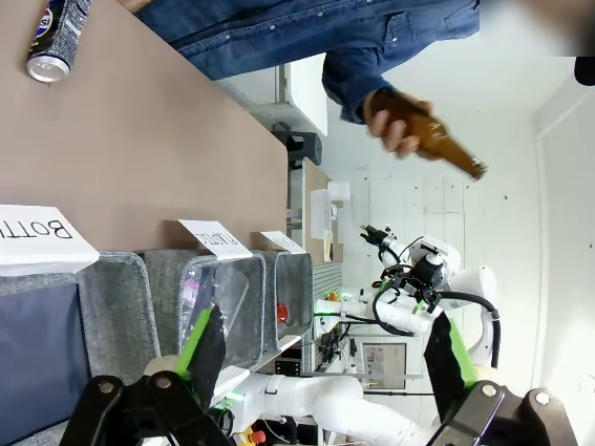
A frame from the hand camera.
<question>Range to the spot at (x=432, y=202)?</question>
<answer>about 3.42 m</answer>
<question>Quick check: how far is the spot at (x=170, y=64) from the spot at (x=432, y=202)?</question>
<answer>about 3.19 m</answer>
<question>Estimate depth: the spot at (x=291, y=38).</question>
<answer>about 0.60 m</answer>
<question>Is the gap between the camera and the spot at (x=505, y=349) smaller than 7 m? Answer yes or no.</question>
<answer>yes</answer>
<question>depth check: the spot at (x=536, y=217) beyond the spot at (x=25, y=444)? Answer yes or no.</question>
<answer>yes</answer>
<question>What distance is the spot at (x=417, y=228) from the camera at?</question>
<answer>about 3.45 m</answer>
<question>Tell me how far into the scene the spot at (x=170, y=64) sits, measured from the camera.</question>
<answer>about 0.60 m</answer>
